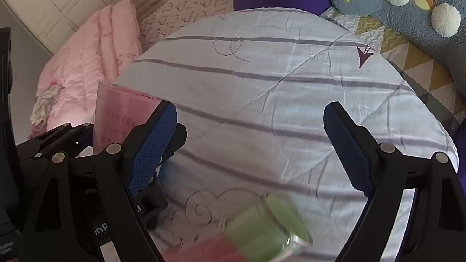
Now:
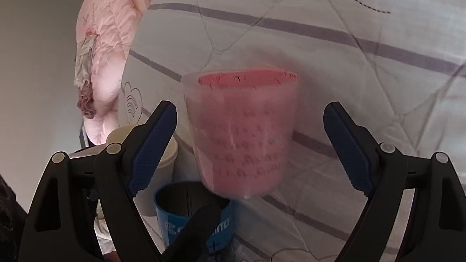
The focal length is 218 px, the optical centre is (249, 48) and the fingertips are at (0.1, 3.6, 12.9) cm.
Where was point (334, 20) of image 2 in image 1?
[227, 66]
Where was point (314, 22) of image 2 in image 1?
[218, 67]
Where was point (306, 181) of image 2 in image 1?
[208, 138]
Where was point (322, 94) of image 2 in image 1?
[219, 96]
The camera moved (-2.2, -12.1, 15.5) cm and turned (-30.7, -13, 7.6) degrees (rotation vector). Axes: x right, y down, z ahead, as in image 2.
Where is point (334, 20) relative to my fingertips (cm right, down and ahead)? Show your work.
In image 1: (227, 66)
Lens distortion: small
Corrected for the turn = (227, 66) rotated by (30.7, 13, -7.6) degrees = (272, -59)
Disparity in y = -59 - 20 = -79 px
Pixels from centre = -59 - 48 = -107 px
Depth = (focal length * move down - pixels from centre * move ahead) / disparity = (218 * (-12.1) - (-107) * 15.5) / (-79) = (-2637.8 - (-1658.5)) / (-79) = -979.3 / (-79) = 12.4 cm
Right of the camera: about 5.2 cm
Down from the camera: about -1.6 cm
Offset = (right, down, depth) - fingertips = (5.2, -1.6, 12.4) - (0.1, 3.6, 12.9) = (5.1, -5.2, -0.5) cm
Between the fingers? no
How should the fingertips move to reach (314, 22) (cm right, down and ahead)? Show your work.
In image 1: (218, 67)
Lens distortion: small
Corrected for the turn = (218, 67) rotated by (30.7, 13, -7.6) degrees = (263, -56)
Disparity in y = -56 - 22 = -78 px
Pixels from centre = -56 - 48 = -104 px
Depth = (focal length * move down - pixels from centre * move ahead) / disparity = (218 * (-12.1) - (-104) * 15.5) / (-78) = (-2637.8 - (-1612)) / (-78) = -1025.8 / (-78) = 13.2 cm
Right of the camera: about 4.1 cm
Down from the camera: about -1.6 cm
Offset = (right, down, depth) - fingertips = (4.1, -1.6, 13.2) - (0.1, 3.6, 12.9) = (4.0, -5.2, 0.3) cm
Between the fingers? no
